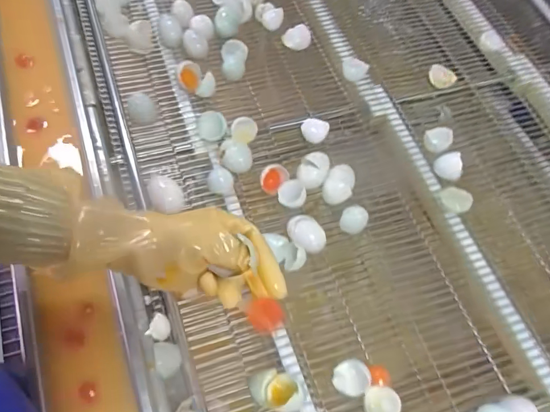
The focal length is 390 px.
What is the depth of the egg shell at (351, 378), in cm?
50.1
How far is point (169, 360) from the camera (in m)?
0.46
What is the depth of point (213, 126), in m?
0.63
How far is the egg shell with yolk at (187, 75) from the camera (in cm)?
68.2
